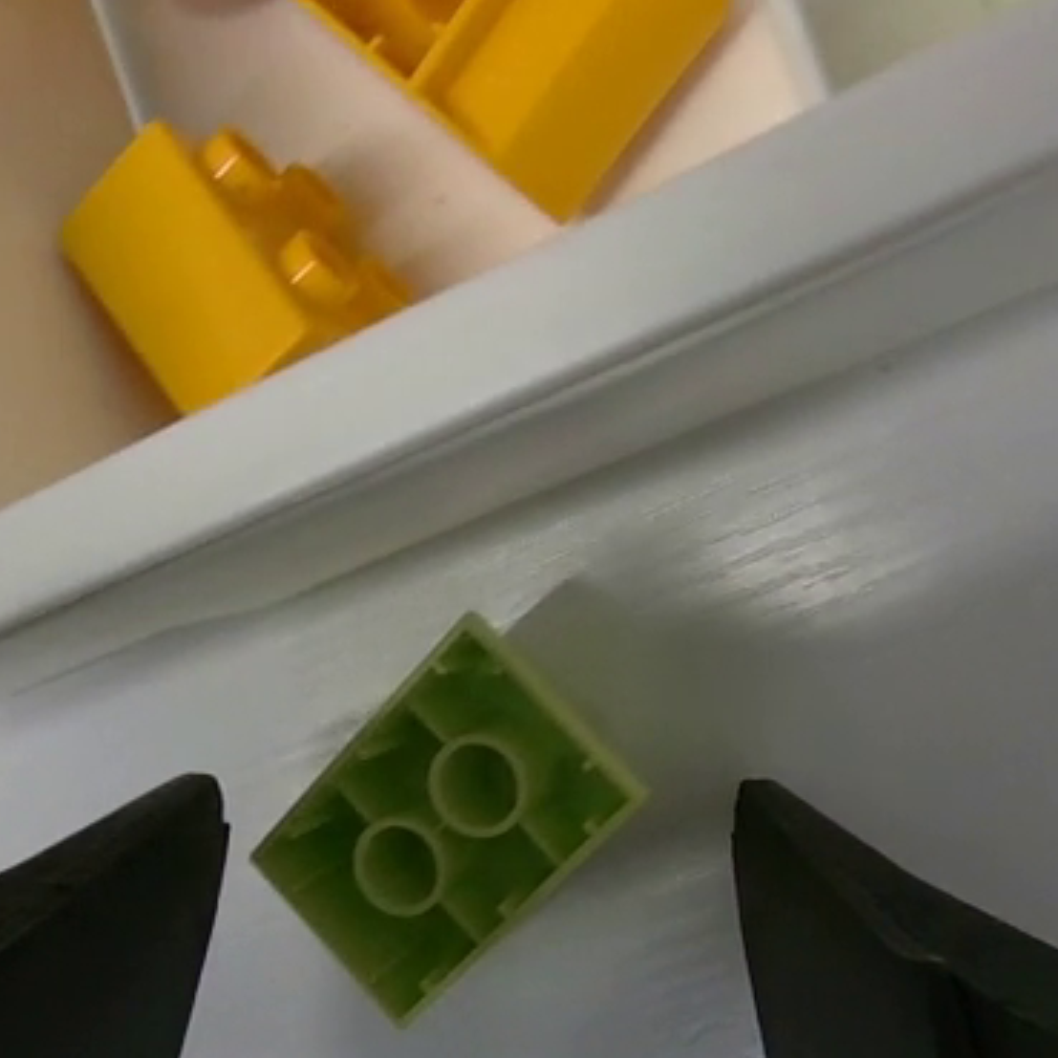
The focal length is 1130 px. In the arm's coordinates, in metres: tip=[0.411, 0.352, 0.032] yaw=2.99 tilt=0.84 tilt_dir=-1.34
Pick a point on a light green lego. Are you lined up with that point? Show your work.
Light green lego: at (477, 789)
Going straight down, the gripper lands at: (474, 810)
Gap right in the picture ≈ 0.009 m
Gap up in the picture ≈ 0.007 m
Picture right, in the arm's axes = (cos(yaw), sin(yaw)) = (cos(2.99), sin(2.99)) = (-0.989, 0.151)
Picture up, in the arm's axes = (-sin(yaw), cos(yaw)) = (-0.151, -0.989)
Move = gap right · picture right + gap up · picture up = 0.009 · (-0.989, 0.151) + 0.007 · (-0.151, -0.989) = (-0.010, -0.006) m
Target = tip + move = (0.411, 0.352) + (-0.010, -0.006) = (0.401, 0.346) m
Distance to move = √((-0.010)² + (-0.006)²) = 0.012 m
Lined up (within 0.02 m)? 0.012 < 0.02, so yes
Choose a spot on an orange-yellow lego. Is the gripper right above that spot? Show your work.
Orange-yellow lego: at (222, 259)
Going straight down, the gripper lands at: (474, 810)
Gap right in the picture ≈ -0.018 m
Gap up in the picture ≈ 0.067 m
Picture right, in the arm's axes = (cos(yaw), sin(yaw)) = (cos(2.99), sin(2.99)) = (-0.989, 0.151)
Picture up, in the arm's axes = (-sin(yaw), cos(yaw)) = (-0.151, -0.989)
Move = gap right · picture right + gap up · picture up = -0.018 · (-0.989, 0.151) + 0.067 · (-0.151, -0.989) = (0.008, -0.069) m
Target = tip + move = (0.411, 0.352) + (0.008, -0.069) = (0.419, 0.283) m
Distance to move = √(0.008² + (-0.069)²) = 0.069 m
Lined up (within 0.02 m)? 0.069 ≥ 0.02, so no
